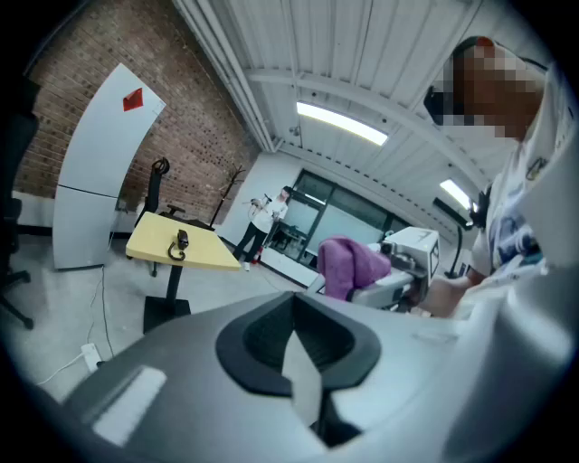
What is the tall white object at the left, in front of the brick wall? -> It looks like a white refrigerator with two doors.
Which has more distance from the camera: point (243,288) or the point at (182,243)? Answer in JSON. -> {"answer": "point (243,288)"}
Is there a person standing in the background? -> Yes, near the windows.
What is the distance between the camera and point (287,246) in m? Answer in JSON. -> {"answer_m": 3.26}
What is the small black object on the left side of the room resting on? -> It is resting on the table with the pale yellow top.
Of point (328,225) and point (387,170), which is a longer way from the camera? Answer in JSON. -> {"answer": "point (328,225)"}
